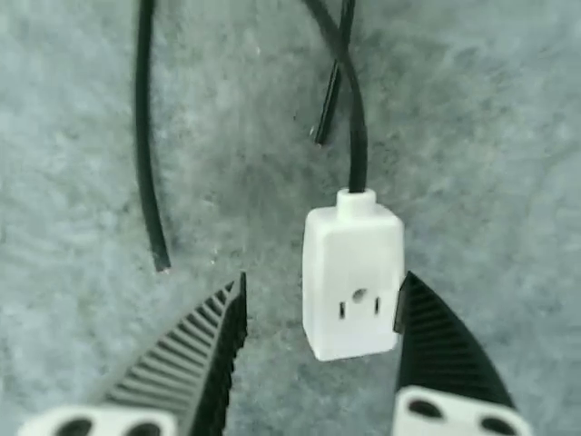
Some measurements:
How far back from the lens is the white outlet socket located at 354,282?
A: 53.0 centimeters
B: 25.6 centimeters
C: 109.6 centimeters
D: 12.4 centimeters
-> D
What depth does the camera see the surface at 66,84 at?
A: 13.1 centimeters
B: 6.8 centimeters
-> A
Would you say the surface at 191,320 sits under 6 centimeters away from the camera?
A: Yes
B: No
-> B
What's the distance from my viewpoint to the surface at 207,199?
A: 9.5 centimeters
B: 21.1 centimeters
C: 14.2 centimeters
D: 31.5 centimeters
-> C
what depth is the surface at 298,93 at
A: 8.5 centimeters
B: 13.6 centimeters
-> B
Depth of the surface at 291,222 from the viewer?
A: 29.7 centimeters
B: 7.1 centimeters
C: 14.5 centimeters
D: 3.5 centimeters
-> C
